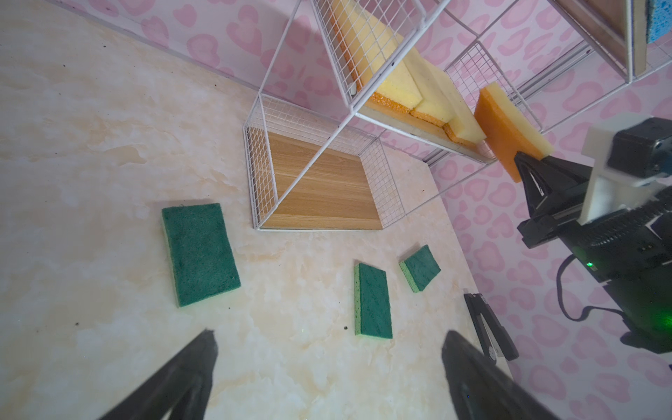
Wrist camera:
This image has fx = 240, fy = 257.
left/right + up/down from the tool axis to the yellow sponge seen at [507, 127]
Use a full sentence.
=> To center the yellow sponge seen at [507, 127] on the tool axis, the gripper moves 0.236 m to the right and 0.041 m up.
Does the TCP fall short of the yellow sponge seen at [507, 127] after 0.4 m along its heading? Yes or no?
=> no
